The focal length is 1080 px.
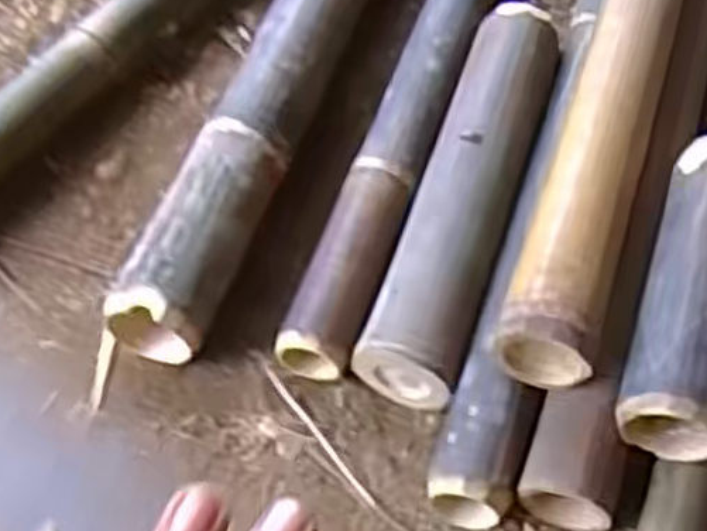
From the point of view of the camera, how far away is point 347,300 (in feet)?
2.307

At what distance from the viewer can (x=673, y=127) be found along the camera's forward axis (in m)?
0.749

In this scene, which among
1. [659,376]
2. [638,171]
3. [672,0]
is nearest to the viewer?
[659,376]

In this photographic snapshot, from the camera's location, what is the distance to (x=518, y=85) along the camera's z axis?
771mm

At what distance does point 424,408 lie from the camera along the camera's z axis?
2.298 feet

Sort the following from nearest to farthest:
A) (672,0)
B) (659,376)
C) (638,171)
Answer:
1. (659,376)
2. (638,171)
3. (672,0)

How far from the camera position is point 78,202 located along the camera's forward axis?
798 mm

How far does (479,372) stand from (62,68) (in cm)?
38.8

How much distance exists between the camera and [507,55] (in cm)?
78.6

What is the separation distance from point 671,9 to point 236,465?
444 mm

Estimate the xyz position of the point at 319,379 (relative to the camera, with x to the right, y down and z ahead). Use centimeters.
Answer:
(-2.2, 7.4, 70.6)

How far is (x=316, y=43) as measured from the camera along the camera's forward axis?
0.808 metres

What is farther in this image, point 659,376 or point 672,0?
point 672,0

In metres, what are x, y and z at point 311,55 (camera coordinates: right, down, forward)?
(-0.032, -0.156, 0.799)

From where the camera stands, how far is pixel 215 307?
0.720m

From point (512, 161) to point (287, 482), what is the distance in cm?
26.6

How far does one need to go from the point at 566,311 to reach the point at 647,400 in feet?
0.221

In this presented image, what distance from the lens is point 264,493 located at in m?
0.674

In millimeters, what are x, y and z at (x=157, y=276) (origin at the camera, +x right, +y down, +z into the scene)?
(-124, 7, 688)

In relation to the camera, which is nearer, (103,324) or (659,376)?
(659,376)

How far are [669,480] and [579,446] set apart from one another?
0.187 ft

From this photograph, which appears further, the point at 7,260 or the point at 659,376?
the point at 7,260

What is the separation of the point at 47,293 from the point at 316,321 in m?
0.196
